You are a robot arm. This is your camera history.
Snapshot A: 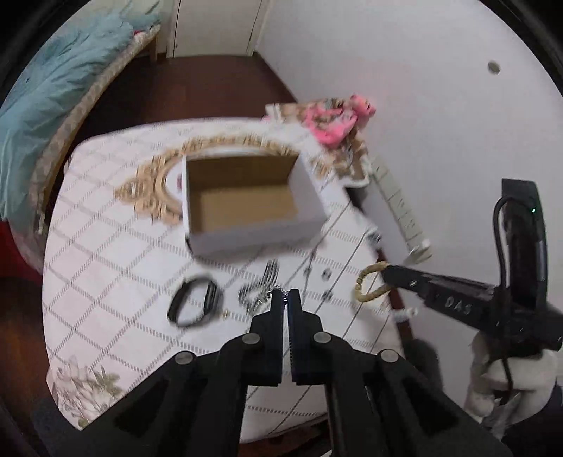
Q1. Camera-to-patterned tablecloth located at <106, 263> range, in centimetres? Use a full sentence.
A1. As far as I can tell, the patterned tablecloth located at <106, 263> is 22.6 centimetres from the camera.

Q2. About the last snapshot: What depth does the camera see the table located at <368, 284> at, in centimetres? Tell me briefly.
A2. The depth of the table located at <368, 284> is 33.3 centimetres.

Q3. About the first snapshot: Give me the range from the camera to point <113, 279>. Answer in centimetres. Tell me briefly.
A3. In camera coordinates, point <113, 279> has a depth of 22.1 centimetres.

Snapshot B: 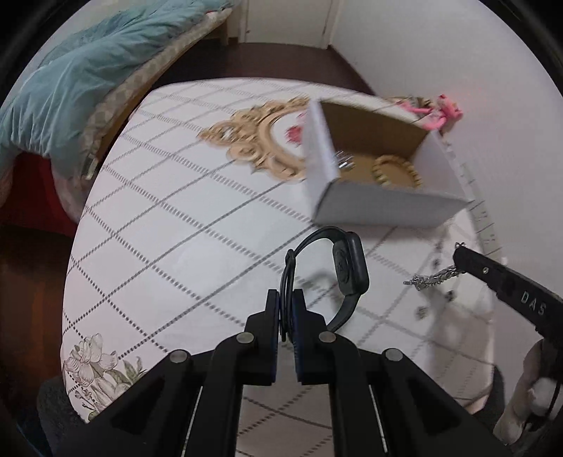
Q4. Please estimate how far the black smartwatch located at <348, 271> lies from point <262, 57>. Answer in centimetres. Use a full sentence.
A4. The straight-line distance between the black smartwatch located at <348, 271> and point <262, 57> is 195.9 centimetres.

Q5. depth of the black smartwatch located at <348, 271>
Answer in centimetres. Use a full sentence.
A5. The estimated depth of the black smartwatch located at <348, 271> from the camera is 12.2 centimetres.

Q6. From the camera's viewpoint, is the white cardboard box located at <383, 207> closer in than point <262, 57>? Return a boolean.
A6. True

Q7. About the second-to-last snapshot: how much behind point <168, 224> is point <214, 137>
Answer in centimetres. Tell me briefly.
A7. Depth-wise, point <214, 137> exceeds point <168, 224> by 10.0 centimetres.

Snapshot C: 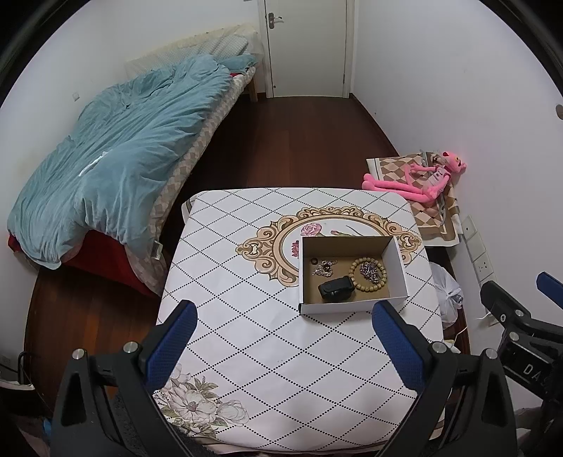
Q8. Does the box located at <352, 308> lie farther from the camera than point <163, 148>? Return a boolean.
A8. False

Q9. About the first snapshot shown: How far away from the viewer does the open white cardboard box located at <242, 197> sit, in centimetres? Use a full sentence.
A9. The photo places the open white cardboard box located at <242, 197> at a depth of 33.3 centimetres.

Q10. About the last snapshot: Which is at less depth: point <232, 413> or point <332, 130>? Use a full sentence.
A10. Comparing point <232, 413> and point <332, 130>, the smaller distance from the camera belongs to point <232, 413>.

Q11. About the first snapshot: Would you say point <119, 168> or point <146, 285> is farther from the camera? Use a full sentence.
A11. Of point <119, 168> and point <146, 285>, the one farther from the camera is point <119, 168>.

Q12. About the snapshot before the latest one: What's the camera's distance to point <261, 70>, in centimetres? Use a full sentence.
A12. Relative to the camera, point <261, 70> sits at a depth of 119.1 centimetres.

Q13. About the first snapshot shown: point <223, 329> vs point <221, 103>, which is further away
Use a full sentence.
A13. Checking point <223, 329> against point <221, 103>, the farther from the camera turns out to be point <221, 103>.

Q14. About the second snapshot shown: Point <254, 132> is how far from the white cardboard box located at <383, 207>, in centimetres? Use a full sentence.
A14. The distance from the white cardboard box located at <383, 207> to point <254, 132> is 18.7 centimetres.

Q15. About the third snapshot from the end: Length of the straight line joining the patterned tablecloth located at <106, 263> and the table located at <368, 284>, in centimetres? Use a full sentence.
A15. The direct distance between the patterned tablecloth located at <106, 263> and the table located at <368, 284> works out to 40.7 centimetres.

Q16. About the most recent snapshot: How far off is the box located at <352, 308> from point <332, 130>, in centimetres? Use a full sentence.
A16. The direct distance between point <332, 130> and the box located at <352, 308> works out to 161.7 centimetres.

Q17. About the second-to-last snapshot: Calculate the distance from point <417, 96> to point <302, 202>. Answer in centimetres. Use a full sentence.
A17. In the real scene, point <417, 96> and point <302, 202> are separated by 107.0 centimetres, point to point.

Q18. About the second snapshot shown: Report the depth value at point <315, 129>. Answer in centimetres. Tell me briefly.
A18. The photo places point <315, 129> at a depth of 18.1 centimetres.

